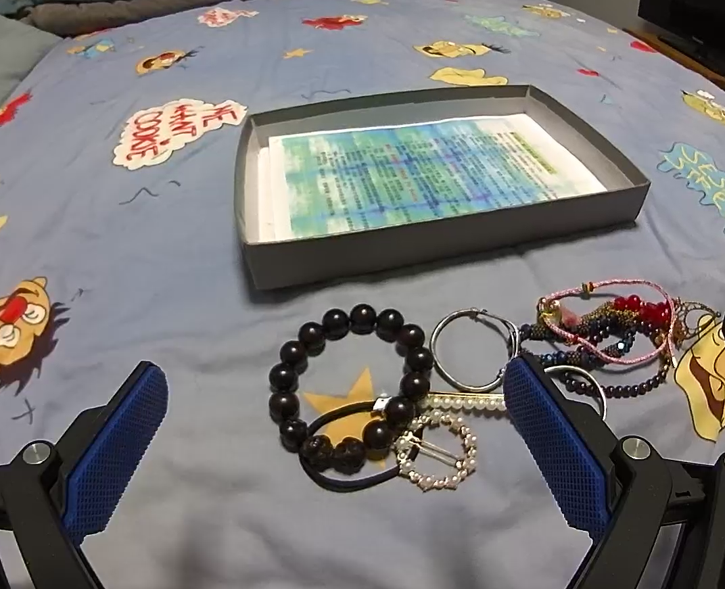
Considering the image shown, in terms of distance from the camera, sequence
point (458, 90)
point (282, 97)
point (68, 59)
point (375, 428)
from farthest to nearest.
point (68, 59) → point (282, 97) → point (458, 90) → point (375, 428)

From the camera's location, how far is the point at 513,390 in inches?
4.19

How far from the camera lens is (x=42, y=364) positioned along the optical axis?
0.659ft

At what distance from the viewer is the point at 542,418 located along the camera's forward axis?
9.0 centimetres

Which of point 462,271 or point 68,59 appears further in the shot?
point 68,59

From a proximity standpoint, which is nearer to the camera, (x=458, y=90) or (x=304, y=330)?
(x=304, y=330)

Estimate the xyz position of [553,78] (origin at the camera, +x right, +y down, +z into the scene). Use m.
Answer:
(0.274, -0.291, 0.481)

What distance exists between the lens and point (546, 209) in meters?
0.243

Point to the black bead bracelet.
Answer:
(348, 381)

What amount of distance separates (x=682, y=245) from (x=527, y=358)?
26.4 cm

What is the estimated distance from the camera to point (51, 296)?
0.785 ft

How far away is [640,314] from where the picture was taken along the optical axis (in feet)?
0.692

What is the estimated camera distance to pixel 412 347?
0.699 feet

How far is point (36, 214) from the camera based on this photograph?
29.9cm

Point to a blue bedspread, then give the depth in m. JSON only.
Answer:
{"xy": [132, 273], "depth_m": 0.259}

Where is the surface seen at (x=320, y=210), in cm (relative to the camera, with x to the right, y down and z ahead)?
(-3.0, -6.1, 29.7)

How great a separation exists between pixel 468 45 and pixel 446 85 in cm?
21.5

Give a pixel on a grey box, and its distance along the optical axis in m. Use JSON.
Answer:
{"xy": [437, 239], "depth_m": 0.242}

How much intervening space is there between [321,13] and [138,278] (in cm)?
77.7

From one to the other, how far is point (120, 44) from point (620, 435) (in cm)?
102.0
